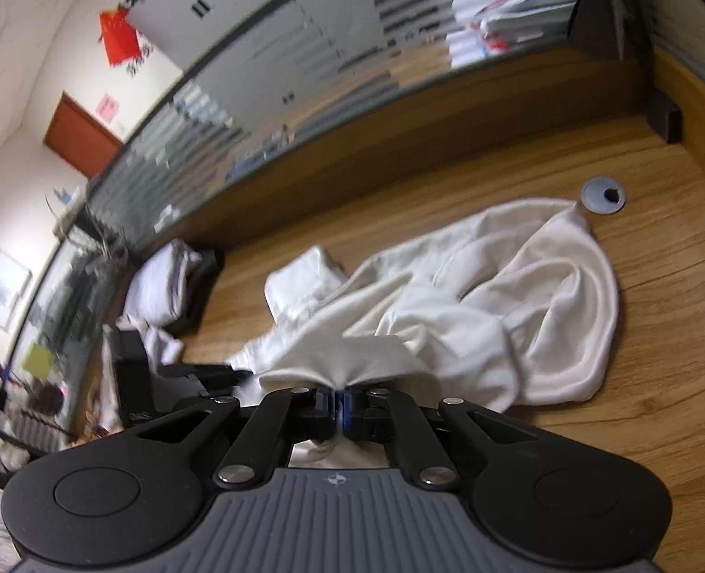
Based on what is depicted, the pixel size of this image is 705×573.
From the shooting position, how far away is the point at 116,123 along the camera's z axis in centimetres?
225.1

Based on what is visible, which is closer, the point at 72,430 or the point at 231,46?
the point at 231,46

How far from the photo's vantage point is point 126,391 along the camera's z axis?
227 millimetres

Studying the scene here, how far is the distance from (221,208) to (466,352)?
1.784ft

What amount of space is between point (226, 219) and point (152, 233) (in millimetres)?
235

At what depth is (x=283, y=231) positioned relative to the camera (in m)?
0.660

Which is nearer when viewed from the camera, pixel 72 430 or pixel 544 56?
pixel 544 56

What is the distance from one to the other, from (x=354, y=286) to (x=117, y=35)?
2.231 m

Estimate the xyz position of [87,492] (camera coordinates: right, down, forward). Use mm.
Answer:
(-47, 36, 39)

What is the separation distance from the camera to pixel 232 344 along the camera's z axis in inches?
22.46

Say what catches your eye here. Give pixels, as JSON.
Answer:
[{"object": "grey cable grommet", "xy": [604, 194]}]

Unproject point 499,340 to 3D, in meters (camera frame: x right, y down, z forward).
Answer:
(0.133, 0.048, 0.290)

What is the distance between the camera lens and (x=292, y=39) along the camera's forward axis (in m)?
0.365

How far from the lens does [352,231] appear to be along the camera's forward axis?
0.542 m

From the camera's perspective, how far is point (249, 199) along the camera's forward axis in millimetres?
617

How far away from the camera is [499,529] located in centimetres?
4.0

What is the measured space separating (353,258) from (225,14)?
6.298 feet

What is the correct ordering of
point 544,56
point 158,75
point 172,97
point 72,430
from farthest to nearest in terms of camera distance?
point 158,75
point 72,430
point 172,97
point 544,56
